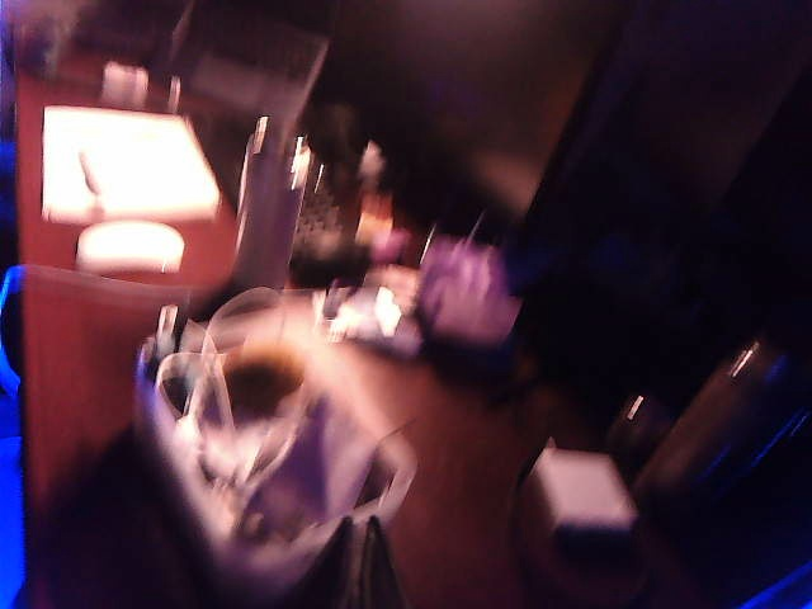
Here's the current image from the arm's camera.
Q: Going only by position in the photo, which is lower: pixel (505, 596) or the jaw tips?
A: pixel (505, 596)
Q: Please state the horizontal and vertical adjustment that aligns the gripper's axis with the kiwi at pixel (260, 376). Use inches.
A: 4.8 inches to the left and 8.5 inches down
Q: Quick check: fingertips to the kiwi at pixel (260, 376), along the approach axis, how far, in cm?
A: ~30.5 centimeters
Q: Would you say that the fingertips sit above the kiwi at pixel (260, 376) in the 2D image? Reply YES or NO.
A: NO
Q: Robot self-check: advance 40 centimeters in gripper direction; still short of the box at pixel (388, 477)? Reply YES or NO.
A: NO
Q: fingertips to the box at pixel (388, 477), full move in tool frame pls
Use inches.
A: 0.6 inches to the left, 10.2 inches down and 9.5 inches forward
